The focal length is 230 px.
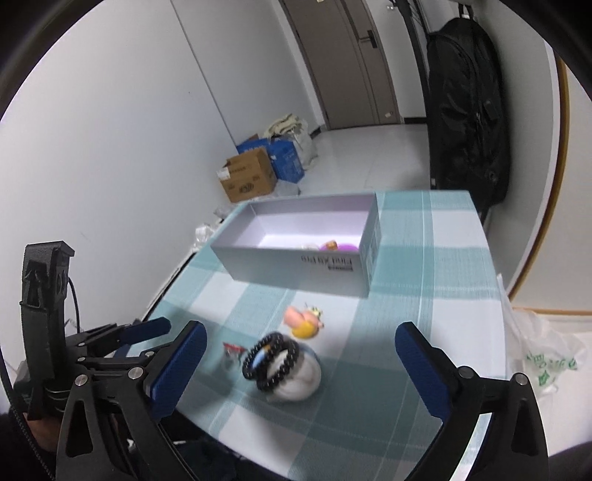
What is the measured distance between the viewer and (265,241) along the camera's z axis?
0.342m

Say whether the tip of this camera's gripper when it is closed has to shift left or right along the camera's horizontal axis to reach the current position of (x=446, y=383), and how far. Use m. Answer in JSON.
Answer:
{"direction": "right", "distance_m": 0.047}

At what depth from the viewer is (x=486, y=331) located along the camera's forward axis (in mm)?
141

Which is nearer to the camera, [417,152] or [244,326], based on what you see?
[244,326]

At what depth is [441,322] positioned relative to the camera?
0.168 metres

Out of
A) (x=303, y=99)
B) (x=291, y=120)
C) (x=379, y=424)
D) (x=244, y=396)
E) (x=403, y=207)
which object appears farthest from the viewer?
(x=303, y=99)

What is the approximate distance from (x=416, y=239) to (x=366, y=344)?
14.4cm

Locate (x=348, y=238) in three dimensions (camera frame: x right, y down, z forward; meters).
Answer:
(0.060, -0.024, 0.289)

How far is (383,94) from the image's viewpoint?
1782 mm

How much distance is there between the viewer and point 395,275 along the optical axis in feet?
0.737

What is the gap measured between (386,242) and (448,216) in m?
0.100

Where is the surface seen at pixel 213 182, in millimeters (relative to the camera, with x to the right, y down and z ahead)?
(-508, -431, 1195)

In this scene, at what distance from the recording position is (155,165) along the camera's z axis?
857 mm

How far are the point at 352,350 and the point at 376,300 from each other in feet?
0.187

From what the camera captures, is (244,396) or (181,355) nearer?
(181,355)

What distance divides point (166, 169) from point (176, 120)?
10.86 inches

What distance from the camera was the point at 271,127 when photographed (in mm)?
1365

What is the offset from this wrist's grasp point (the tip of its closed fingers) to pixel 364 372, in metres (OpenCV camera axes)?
(0.049, 0.057, 0.034)

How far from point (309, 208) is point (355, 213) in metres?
0.060

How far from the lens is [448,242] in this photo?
8.99 inches

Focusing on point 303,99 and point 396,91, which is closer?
point 396,91

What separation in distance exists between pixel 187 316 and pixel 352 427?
24.5cm

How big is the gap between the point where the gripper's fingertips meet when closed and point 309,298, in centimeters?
11.2

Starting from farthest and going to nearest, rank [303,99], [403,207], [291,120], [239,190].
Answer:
[303,99], [291,120], [239,190], [403,207]

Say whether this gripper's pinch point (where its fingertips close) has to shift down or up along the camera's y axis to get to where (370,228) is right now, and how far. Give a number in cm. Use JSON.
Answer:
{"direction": "up", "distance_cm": 6.4}

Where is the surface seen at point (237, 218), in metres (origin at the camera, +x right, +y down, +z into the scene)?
(-0.088, -0.053, 0.300)

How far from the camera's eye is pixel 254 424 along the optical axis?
0.153 m
